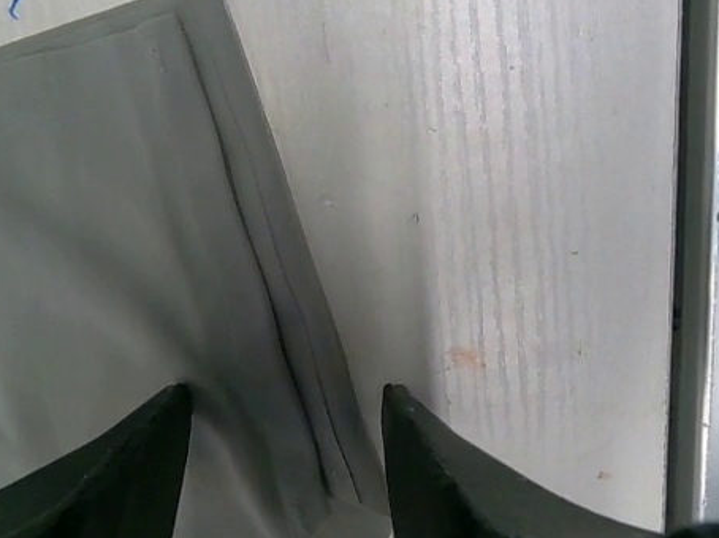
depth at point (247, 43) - 5.3 inches
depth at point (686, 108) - 5.4 inches
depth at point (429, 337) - 5.8 inches
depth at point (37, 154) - 5.5 inches
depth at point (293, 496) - 6.2 inches
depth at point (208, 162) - 5.5 inches
